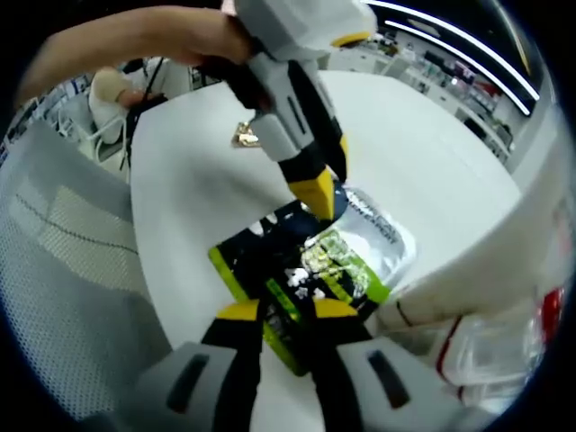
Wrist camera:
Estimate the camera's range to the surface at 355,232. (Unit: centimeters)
15.6
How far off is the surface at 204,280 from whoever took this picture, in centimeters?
12.8
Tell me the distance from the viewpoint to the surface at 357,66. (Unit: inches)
70.7
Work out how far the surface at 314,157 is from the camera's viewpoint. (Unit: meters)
0.110
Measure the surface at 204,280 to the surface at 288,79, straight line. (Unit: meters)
0.149
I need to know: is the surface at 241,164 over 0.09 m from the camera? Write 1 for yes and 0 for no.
1
